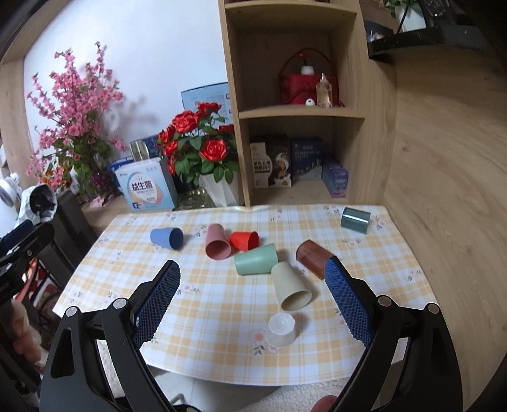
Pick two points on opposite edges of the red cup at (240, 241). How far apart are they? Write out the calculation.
Real size ~ 8.4 cm
Edges: (229, 241), (259, 241)
Apparent size = 259 - 229 = 30 px
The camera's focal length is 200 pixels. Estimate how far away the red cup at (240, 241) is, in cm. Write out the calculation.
Depth = focal length * real size / apparent size = 200 * 8.4 / 30 = 56.0 cm
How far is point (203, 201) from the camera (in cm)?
89.2
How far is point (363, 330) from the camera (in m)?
0.062
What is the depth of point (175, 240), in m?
0.595
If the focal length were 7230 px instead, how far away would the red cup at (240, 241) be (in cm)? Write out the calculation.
Depth = focal length * real size / apparent size = 7230 * 8.4 / 30 = 2024.4 cm
